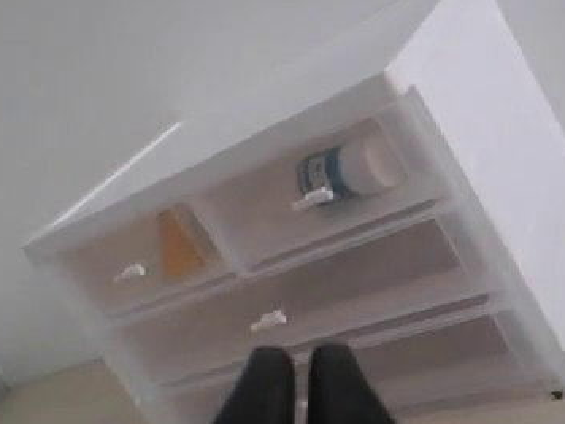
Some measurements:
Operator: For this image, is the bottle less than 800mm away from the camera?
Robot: Yes.
